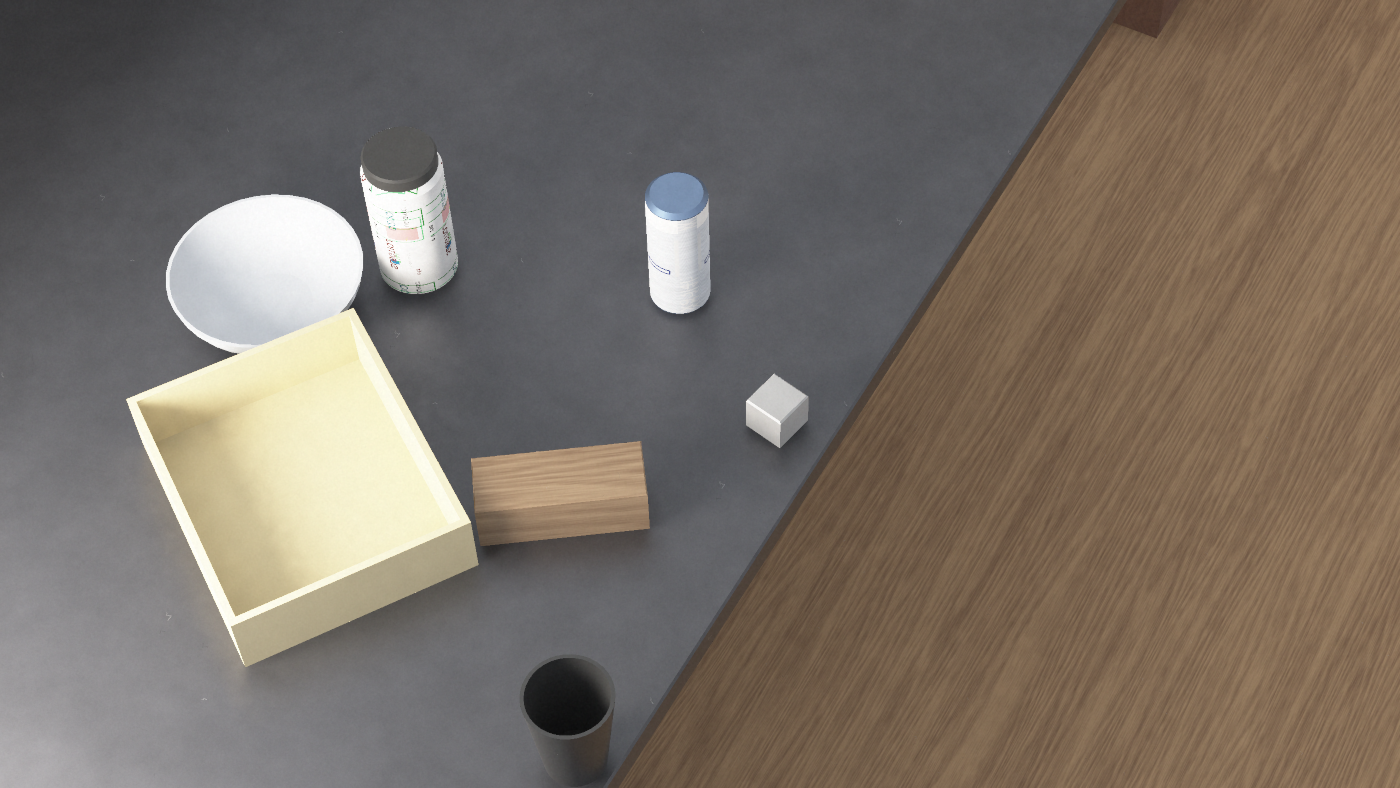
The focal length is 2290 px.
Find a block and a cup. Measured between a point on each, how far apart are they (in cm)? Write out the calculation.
Block: pixel (560, 493), depth ≈ 182.8 cm
Cup: pixel (568, 710), depth ≈ 173.7 cm
Difference across the image ≈ 16.1 cm
Depth difference = 182.8 - 173.7 = 9.1 cm
Straight-line distance = √(difference across the image² + depth difference²) = √(16.1² + 9.1²) = 18.5 cm
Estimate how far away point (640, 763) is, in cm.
241.5
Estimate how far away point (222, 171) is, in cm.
210.5
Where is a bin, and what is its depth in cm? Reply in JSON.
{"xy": [303, 485], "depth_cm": 189.5}
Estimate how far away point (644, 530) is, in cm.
186.7
